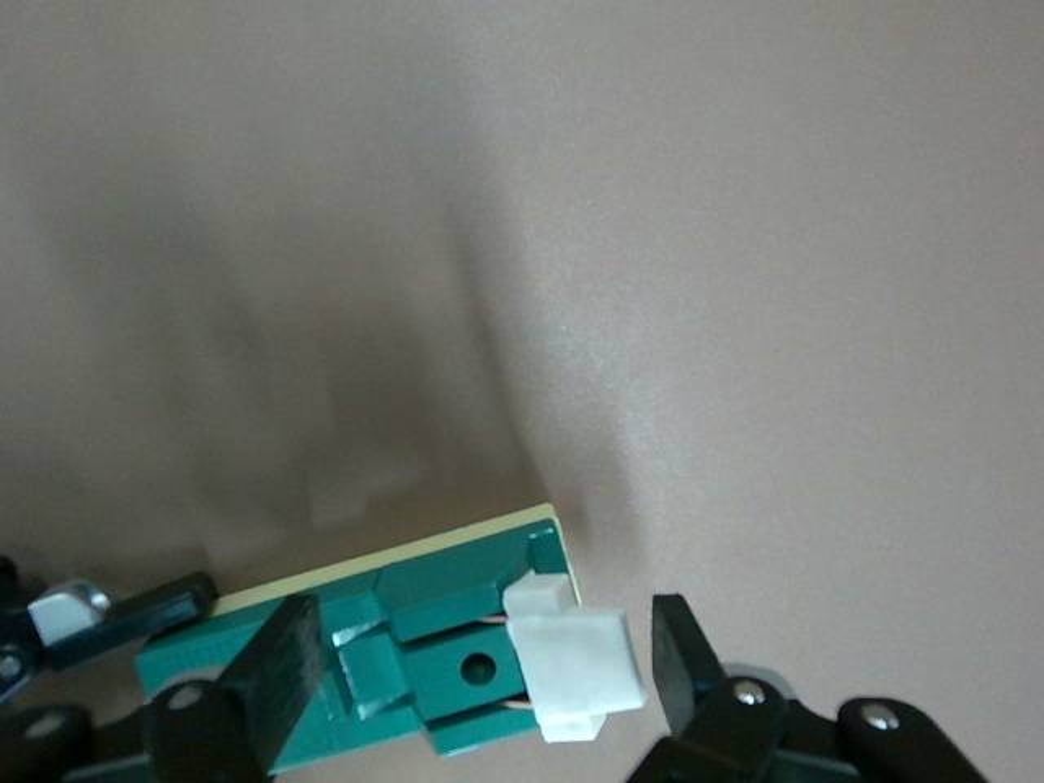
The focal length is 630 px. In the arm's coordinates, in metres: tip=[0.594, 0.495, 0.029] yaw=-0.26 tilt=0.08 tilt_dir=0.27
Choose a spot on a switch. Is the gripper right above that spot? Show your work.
Switch: pixel (408, 628)
Spot straight below the gripper: (484, 623)
Error right in the picture ~ -0.019 m
Error up in the picture ~ 0.004 m
Picture right, in the arm's axes = (cos(yaw), sin(yaw)) = (cos(-0.26), sin(-0.26)) = (0.966, -0.257)
Picture up, in the arm's axes = (-sin(yaw), cos(yaw)) = (0.257, 0.966)
Move = error right * picture right + error up * picture up = -0.019 * (0.966, -0.257) + 0.004 * (0.257, 0.966) = (-0.017, 0.009) m
Target = tip + move = (0.594, 0.495) + (-0.017, 0.009) = (0.577, 0.504) m
Length of the move = sqrt((-0.017)**2 + 0.009**2) = 0.019 m
Lined up (within 0.02 m)? 0.019 < 0.02, so yes
